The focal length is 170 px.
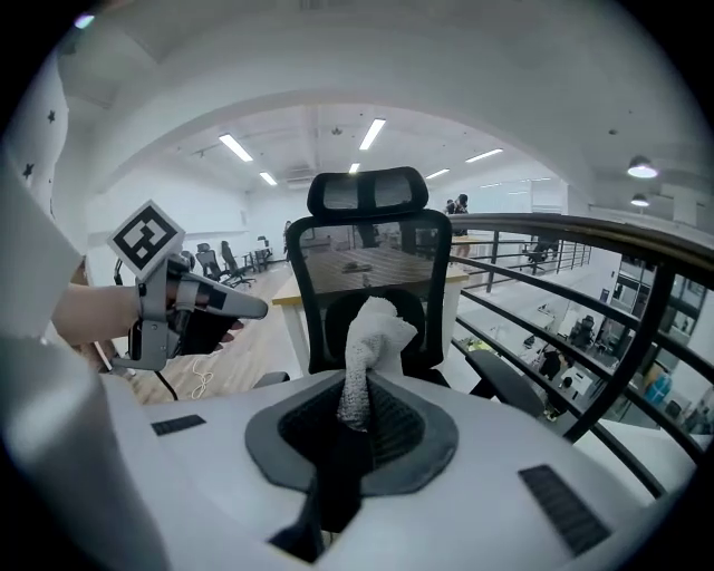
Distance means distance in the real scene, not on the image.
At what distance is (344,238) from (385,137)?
13.985 feet

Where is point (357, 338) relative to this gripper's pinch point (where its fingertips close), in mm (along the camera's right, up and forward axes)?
(7, 18, 8)

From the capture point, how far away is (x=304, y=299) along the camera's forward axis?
50.1 cm

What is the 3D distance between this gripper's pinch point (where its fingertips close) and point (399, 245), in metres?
0.450

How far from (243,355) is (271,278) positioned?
3031mm

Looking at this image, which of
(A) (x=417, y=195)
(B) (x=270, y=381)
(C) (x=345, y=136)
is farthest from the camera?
(C) (x=345, y=136)

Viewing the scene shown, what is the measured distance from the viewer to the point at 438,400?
0.210ft

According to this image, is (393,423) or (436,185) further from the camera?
(436,185)

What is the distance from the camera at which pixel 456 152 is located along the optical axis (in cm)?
333.6

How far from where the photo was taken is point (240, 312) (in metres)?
0.162

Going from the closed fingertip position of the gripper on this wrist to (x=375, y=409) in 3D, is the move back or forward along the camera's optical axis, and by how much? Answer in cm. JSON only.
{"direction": "back", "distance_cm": 1.9}

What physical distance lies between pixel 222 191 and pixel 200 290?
5541 mm

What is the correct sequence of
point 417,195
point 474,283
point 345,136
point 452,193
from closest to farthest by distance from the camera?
point 417,195 → point 474,283 → point 345,136 → point 452,193

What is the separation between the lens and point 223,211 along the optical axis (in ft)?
11.939

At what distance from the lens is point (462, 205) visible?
243.8 centimetres

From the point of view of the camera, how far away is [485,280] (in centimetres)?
198.0

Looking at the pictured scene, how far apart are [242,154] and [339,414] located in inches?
164.88

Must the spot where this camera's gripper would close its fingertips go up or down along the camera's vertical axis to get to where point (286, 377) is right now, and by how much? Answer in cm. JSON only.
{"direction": "down", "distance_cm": 17.2}

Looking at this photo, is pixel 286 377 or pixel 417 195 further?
pixel 417 195

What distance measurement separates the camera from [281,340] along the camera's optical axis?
5.055 feet

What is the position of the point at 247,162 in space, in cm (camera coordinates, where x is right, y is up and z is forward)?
(-276.7, 314.8, 318.9)

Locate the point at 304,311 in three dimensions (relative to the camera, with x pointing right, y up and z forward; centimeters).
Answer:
(-19.9, -8.9, 60.5)

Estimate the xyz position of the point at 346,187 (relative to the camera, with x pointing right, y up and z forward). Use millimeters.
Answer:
(-34, 307, 472)

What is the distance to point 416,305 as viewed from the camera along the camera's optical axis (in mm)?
503

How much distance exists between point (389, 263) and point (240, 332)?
77.77 inches

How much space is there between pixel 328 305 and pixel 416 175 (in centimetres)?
47.0

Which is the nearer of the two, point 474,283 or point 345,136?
point 474,283
